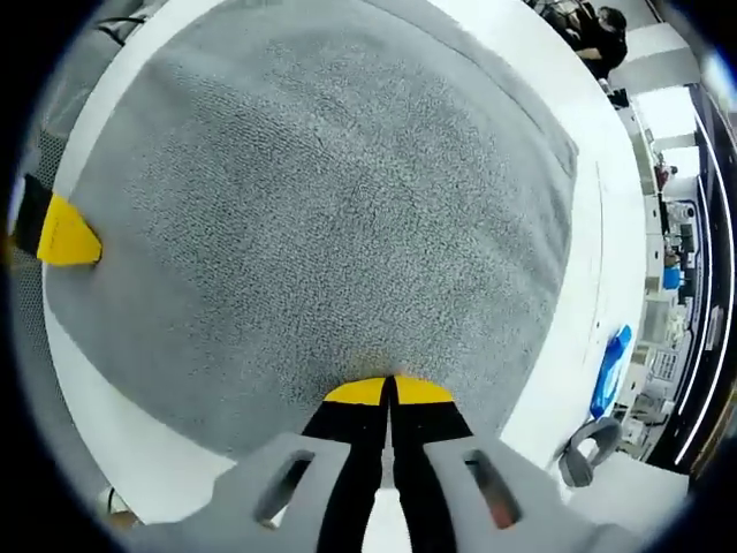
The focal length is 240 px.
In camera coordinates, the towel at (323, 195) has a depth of 3.9 inches.
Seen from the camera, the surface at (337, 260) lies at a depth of 4.0 inches.
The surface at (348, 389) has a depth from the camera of 3.8 inches.
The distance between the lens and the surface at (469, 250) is 5.0 inches.
